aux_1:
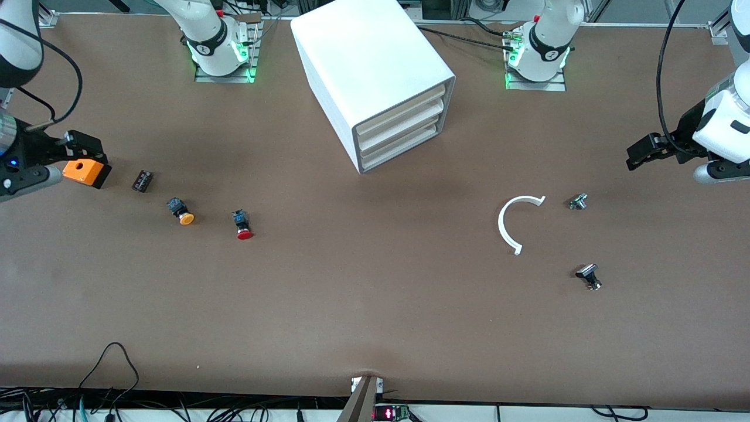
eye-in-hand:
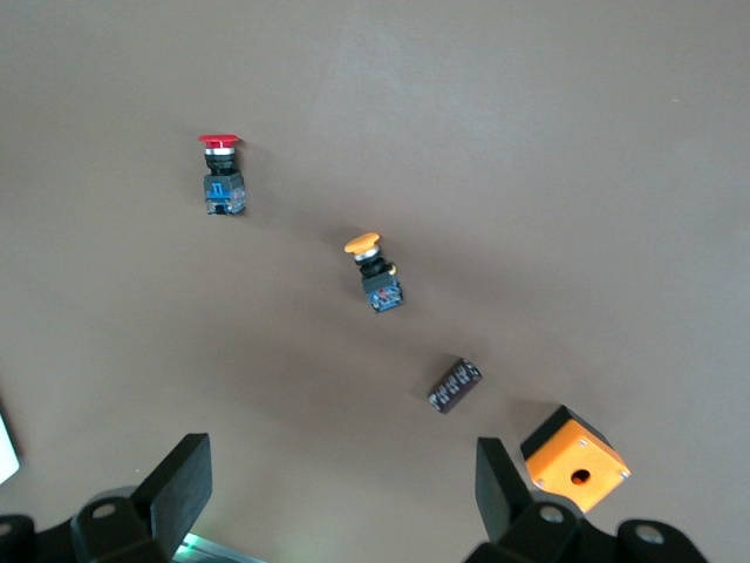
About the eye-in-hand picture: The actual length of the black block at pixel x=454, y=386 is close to seven centimetres.
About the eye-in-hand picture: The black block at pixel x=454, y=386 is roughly three centimetres across.
